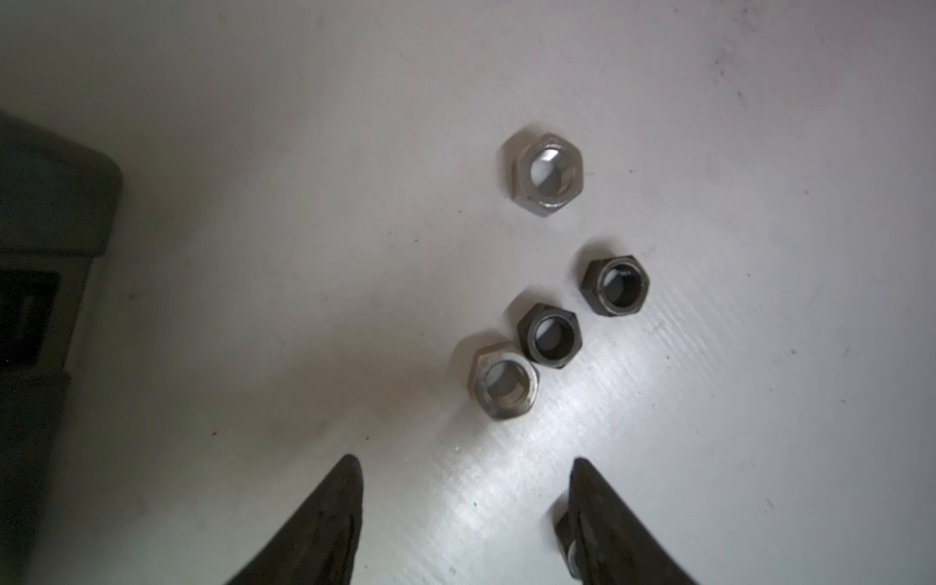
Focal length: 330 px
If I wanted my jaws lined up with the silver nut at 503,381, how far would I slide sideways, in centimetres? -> 1.4 centimetres right
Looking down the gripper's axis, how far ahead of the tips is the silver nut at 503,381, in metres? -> 0.033 metres
